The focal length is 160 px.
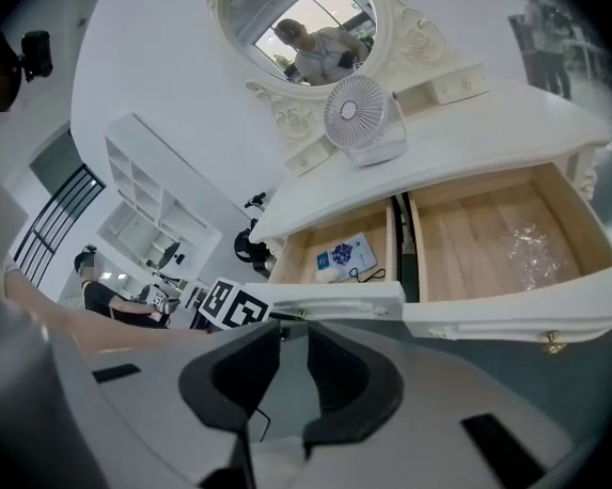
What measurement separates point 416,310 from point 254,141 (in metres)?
0.857

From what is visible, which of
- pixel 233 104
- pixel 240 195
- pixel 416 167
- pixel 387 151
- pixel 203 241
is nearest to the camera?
pixel 416 167

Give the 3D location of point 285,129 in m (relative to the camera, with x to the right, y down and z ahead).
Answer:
(-0.078, -0.471, 0.577)

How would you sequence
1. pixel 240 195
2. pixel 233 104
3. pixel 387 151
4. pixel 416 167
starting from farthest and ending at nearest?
pixel 240 195 → pixel 233 104 → pixel 387 151 → pixel 416 167

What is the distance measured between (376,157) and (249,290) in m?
0.352

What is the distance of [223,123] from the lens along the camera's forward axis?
0.626 meters

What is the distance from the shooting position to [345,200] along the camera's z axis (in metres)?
0.319

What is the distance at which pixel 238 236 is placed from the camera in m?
0.951

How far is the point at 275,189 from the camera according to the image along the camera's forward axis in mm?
895

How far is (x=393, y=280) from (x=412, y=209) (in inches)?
5.38

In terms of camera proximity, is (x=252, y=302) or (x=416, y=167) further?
(x=416, y=167)

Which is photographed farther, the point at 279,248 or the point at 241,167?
the point at 241,167

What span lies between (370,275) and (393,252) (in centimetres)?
9.8

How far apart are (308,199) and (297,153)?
0.225 m

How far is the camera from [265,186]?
2.954ft

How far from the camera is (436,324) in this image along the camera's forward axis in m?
0.142

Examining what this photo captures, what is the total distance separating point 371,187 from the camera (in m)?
0.287

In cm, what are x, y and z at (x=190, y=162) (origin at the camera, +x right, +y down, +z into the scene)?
(-78.6, -56.9, 88.8)

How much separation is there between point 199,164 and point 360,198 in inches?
43.36

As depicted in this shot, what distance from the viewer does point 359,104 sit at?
23.2 centimetres

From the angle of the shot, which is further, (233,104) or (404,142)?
(233,104)

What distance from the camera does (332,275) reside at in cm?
37.1

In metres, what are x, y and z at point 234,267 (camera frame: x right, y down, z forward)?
(-0.503, 0.163, 1.067)
